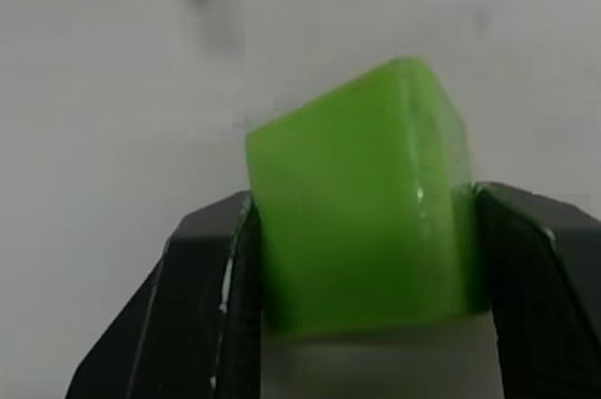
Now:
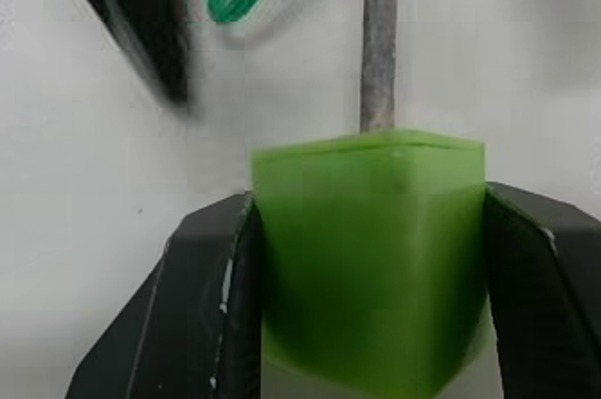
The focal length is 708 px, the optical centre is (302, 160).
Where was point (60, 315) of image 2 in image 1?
out of view
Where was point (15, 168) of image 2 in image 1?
out of view
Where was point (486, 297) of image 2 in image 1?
on the gripper
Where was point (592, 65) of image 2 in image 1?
out of view
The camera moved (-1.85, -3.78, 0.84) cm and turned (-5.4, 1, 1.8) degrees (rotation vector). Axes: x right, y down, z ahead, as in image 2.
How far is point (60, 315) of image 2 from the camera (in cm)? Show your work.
Same point in image 1: out of view, so can't triangulate
Depth by eye ≈ 9.6 cm
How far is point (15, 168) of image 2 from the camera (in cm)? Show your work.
Same point in image 1: out of view, so can't triangulate
Depth by eye ≈ 10.1 cm
